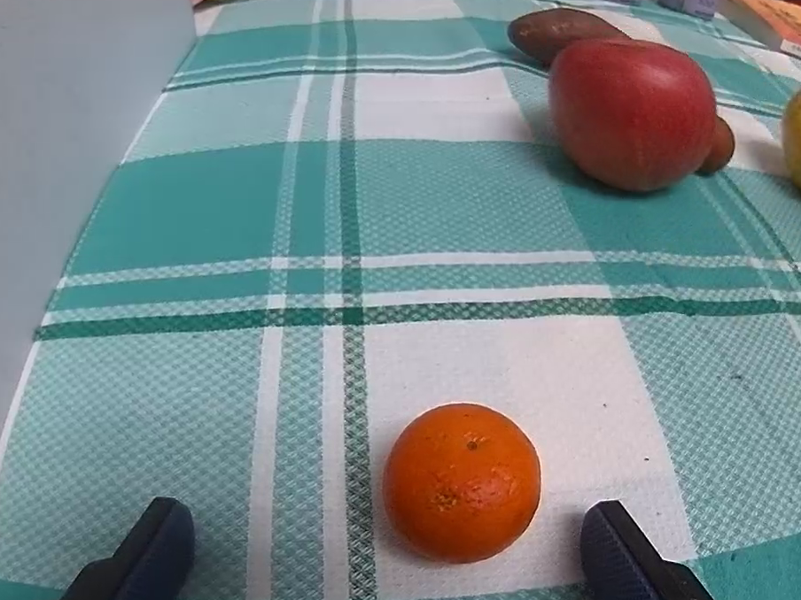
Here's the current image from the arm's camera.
[request] Of the big red apple located at (x=633, y=112) and the round orange mandarin located at (x=461, y=482), which is a longer way from the camera? Return JSON.
[reply] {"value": "big red apple"}
[request] Compared to 7.4 centimetres, is the round orange mandarin located at (x=461, y=482) wider? Return JSON.
[reply] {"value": false}
[request] distance from the round orange mandarin located at (x=461, y=482) to the big red apple located at (x=633, y=112) (cm)? Return JSON.
[reply] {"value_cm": 14.4}
